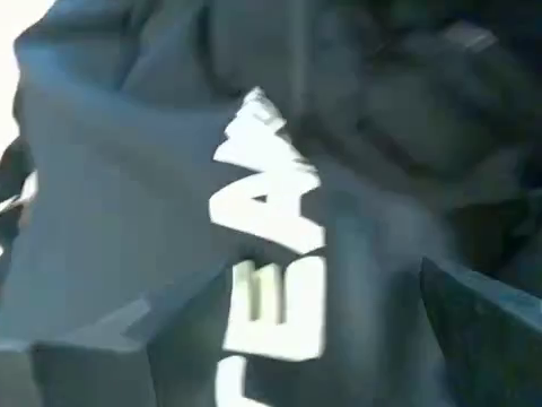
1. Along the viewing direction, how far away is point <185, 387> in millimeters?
74 millimeters.
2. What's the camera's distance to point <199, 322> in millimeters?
80 millimeters.
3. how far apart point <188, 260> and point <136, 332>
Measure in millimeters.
105 millimeters.
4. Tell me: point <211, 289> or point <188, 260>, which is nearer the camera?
Point <211, 289>.
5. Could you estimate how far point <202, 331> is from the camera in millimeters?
83 millimeters.
